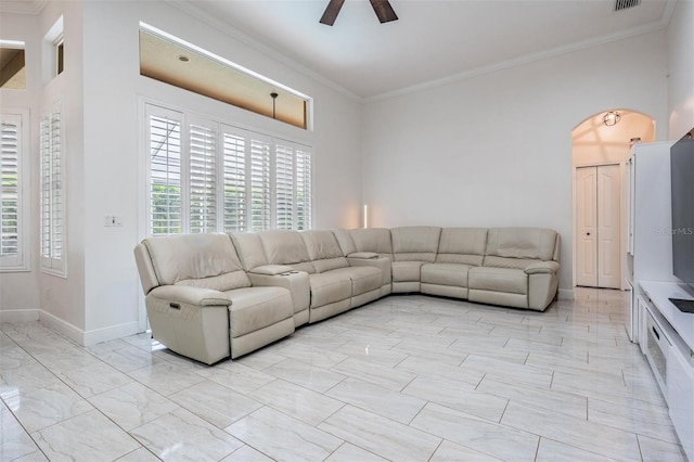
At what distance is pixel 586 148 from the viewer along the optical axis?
5.89 metres

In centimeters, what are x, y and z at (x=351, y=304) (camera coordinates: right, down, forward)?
(6, 91, 426)

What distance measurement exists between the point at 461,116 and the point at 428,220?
1.83 m

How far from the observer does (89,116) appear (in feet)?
10.3

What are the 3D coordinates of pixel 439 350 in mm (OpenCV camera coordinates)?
(802, 1036, 2951)

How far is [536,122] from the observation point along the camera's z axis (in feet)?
16.6

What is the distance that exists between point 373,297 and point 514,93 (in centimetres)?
378

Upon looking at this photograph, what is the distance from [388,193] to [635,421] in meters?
5.04

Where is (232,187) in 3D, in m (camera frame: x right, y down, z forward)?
(-1.44, -0.55, 4.29)

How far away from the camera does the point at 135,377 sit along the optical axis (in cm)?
246

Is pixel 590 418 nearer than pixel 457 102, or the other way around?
pixel 590 418

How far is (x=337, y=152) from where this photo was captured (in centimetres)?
620

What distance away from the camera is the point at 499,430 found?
1814 millimetres

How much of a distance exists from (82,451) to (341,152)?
212 inches

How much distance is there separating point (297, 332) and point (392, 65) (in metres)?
4.21

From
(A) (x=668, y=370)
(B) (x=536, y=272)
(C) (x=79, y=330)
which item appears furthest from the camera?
(B) (x=536, y=272)

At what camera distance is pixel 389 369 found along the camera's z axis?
2584 millimetres

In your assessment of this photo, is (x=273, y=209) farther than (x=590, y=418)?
Yes

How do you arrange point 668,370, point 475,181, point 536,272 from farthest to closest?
1. point 475,181
2. point 536,272
3. point 668,370

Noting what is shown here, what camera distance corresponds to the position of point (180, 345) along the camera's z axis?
277 centimetres

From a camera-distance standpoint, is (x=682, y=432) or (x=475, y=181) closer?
(x=682, y=432)

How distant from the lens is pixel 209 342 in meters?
2.59

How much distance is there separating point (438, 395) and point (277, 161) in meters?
3.79
